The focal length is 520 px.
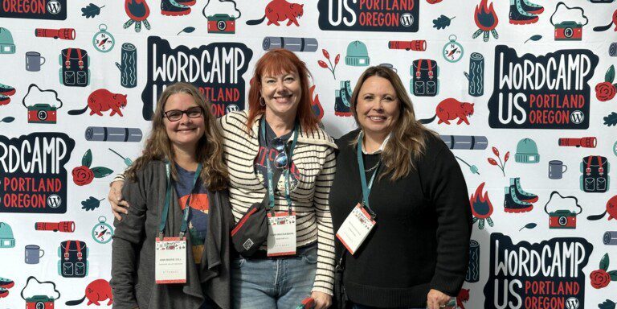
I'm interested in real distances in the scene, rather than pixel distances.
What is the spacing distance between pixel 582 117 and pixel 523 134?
30cm

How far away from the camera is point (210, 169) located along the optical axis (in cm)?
193

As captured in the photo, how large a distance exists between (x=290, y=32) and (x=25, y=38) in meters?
1.26

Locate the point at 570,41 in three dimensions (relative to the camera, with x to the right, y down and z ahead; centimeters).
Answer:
(127, -55, 254)

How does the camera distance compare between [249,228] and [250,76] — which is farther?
[250,76]

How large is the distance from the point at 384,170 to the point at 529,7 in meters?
1.28

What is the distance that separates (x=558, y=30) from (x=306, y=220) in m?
1.57

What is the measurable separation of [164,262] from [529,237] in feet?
5.84

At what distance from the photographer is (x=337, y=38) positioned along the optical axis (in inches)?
99.0

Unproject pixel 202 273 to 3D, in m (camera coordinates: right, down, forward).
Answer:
(-0.39, 0.44, 1.93)

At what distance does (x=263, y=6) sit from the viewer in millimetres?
2488

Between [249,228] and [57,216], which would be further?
[57,216]

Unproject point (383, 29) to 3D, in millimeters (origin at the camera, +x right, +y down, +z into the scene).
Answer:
(363, -604, 2525)

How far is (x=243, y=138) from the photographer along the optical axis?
2.01m

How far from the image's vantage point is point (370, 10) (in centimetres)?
251

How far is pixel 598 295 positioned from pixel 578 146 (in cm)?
76

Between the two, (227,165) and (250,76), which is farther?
(250,76)

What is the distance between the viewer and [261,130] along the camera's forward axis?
2.03 meters

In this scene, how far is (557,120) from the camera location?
2559 mm

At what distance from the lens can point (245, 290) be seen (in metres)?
1.99

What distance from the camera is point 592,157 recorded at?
2.56 metres
